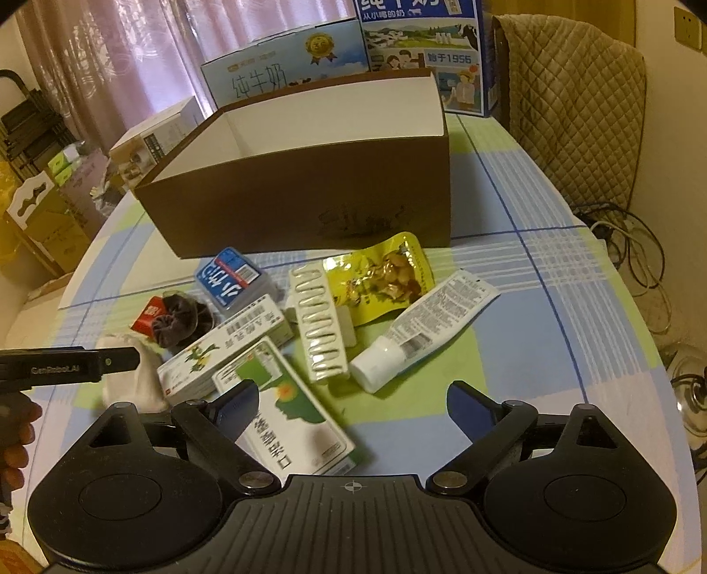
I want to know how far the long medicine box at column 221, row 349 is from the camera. 0.256 meters
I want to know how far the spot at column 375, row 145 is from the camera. 0.234 meters
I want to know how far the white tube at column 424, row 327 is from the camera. 0.246 meters
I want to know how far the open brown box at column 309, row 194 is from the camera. 0.285 meters
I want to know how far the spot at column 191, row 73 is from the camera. 1.101 meters
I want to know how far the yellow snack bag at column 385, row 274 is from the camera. 0.280 meters
